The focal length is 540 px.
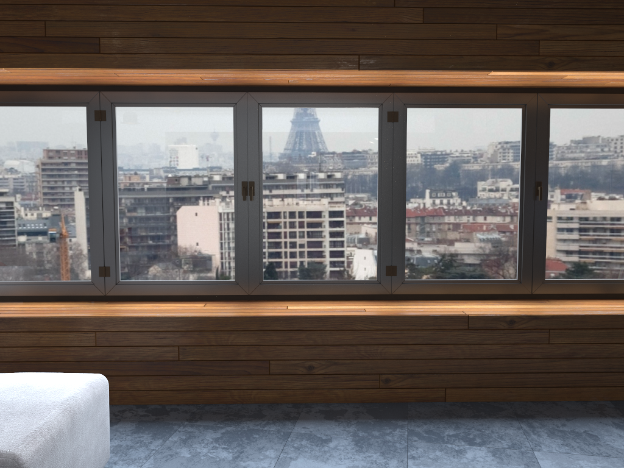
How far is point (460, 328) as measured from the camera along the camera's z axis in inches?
127

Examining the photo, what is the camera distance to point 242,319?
319cm

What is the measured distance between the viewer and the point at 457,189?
3633 mm

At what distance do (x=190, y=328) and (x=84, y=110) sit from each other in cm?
161

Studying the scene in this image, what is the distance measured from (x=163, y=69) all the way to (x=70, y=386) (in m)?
1.78

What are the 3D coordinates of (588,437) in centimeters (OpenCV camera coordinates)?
(142, 105, 277)

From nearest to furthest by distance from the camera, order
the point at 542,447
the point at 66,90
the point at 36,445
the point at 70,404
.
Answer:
the point at 36,445, the point at 70,404, the point at 542,447, the point at 66,90

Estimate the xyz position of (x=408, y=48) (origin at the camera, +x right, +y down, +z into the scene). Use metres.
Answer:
(0.55, -1.06, 3.10)

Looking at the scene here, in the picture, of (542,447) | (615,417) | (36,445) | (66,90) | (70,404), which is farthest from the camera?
(66,90)

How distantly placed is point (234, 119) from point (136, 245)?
3.52 feet

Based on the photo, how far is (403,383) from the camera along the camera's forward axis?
127 inches

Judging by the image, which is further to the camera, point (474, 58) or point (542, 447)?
point (474, 58)

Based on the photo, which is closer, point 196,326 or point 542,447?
point 542,447

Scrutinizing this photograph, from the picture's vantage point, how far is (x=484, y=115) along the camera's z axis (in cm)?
360

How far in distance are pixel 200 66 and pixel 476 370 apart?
240 centimetres

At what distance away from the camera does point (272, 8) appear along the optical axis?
3.06 meters

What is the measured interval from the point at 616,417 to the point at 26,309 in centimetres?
354

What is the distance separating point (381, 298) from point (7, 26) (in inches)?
109

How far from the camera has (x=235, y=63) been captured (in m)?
3.08

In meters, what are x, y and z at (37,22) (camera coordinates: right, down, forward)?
(-1.54, -1.19, 3.04)

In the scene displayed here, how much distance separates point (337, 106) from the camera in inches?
141

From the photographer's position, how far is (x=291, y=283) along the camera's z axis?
12.0ft

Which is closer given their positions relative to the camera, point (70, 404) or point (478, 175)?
point (70, 404)
